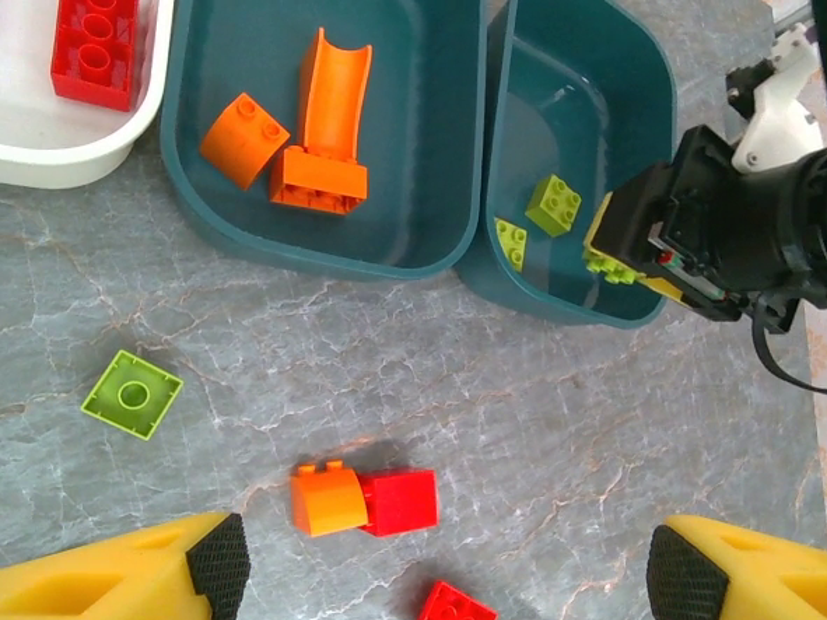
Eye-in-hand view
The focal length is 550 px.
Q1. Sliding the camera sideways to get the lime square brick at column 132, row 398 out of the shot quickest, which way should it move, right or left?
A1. right

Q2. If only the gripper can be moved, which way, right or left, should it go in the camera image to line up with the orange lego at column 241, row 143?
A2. left

